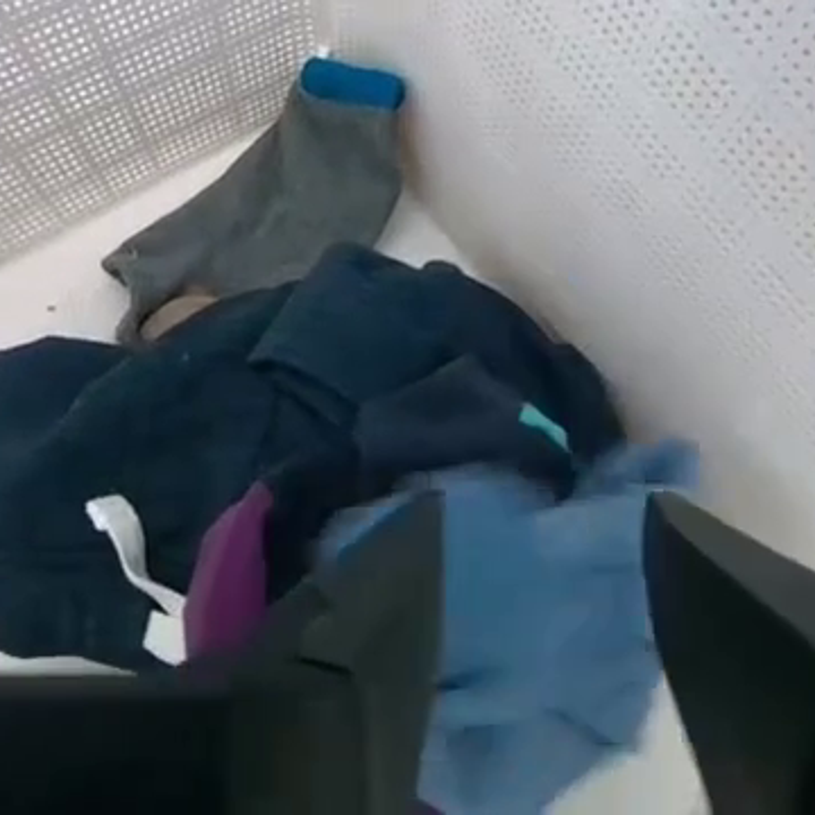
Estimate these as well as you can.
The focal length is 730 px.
Give the lateral move that would center the gripper on the blue cuff at (x=354, y=84). Measure in cm. Number only. Positive means right.
Answer: -6.0
Left/right offset of the navy garment at (x=191, y=419) with respect to the end effector (cm)? Number only. Positive means right.
Answer: -10.1
vertical gripper-frame offset to the blue cuff at (x=354, y=84) (cm)? Number only. Count up as positive.
Answer: +7.3
